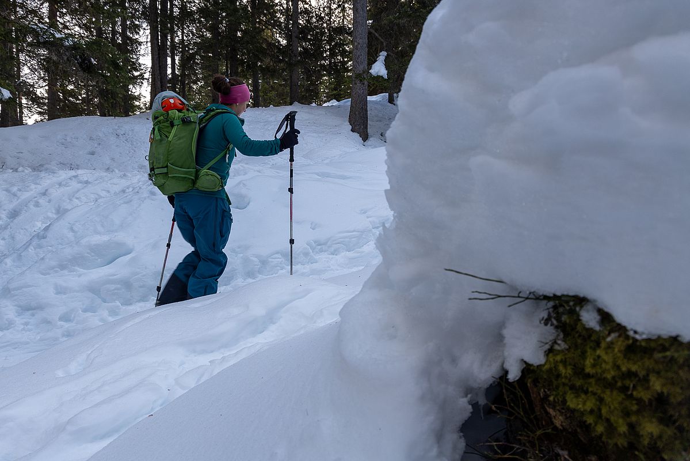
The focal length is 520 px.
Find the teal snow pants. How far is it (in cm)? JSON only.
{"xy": [204, 240], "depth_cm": 357.8}
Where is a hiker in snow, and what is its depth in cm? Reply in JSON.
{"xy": [214, 205], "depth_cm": 355.4}
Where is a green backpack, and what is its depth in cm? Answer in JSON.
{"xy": [180, 151], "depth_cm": 344.4}
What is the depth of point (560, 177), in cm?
137.4
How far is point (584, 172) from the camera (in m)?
1.347
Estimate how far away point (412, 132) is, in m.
1.616
